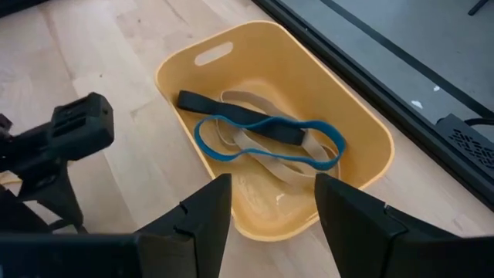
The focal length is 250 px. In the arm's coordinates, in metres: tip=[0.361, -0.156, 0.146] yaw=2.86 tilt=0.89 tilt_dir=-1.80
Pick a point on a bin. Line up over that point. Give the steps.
Bin: at (355, 123)
Where the gripper would land: (269, 236)
Offset right in the image ≈ 0.080 m
Offset up in the image ≈ 0.088 m
Image right, in the arm's axes = (cos(yaw), sin(yaw)) = (cos(2.86), sin(2.86)) = (-0.961, 0.278)
Image up, in the arm's axes = (-sin(yaw), cos(yaw)) = (-0.278, -0.961)
Move = offset right × image right + offset up × image up = 0.080 × (-0.961, 0.278) + 0.088 × (-0.278, -0.961) = (-0.101, -0.062) m
New position = tip + move = (0.361, -0.156) + (-0.101, -0.062) = (0.260, -0.218) m
Distance to move = √((-0.101)² + (-0.062)²) = 0.119 m
Lined up before the move (within 0.02 m)? 0.119 ≥ 0.02, so no
